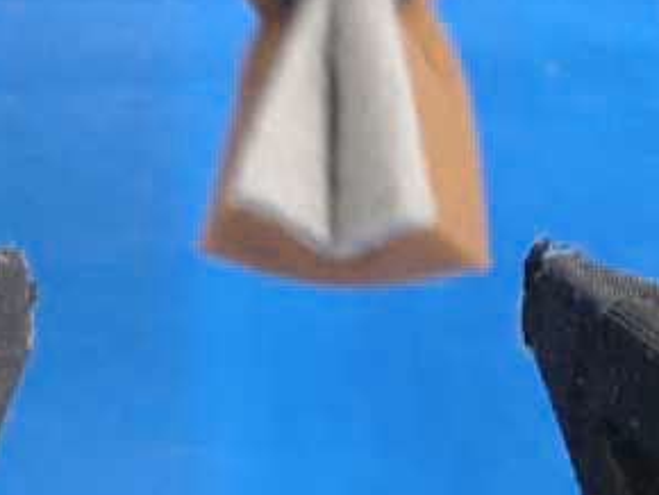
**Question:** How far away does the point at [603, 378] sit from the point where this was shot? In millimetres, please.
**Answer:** 137

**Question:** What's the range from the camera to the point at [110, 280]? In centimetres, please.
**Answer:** 38.5

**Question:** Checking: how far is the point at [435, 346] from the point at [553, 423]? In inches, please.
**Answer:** 1.4

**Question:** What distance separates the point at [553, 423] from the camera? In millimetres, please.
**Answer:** 365

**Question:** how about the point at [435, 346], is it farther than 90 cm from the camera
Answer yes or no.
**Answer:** No.

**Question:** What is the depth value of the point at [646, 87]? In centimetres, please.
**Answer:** 40.9

